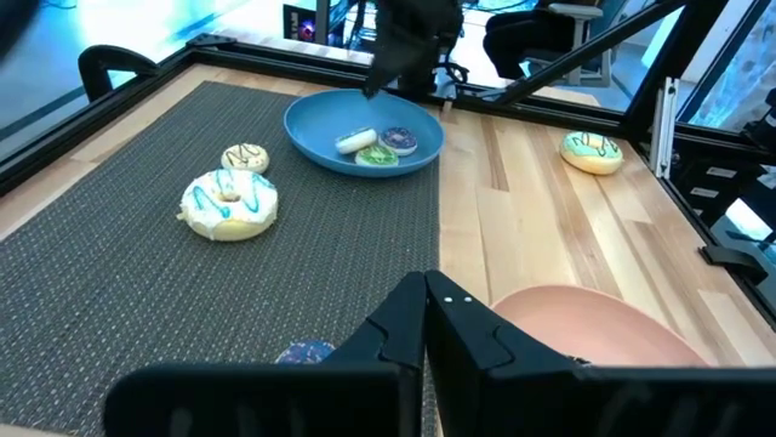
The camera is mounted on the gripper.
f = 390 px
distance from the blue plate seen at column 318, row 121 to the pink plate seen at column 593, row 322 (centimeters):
40.2
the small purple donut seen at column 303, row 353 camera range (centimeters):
26.2
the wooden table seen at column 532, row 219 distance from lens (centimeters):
45.1
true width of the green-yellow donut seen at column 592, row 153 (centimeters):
8.9
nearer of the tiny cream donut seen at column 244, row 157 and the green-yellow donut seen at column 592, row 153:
tiny cream donut
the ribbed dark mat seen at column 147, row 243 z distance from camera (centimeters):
33.4
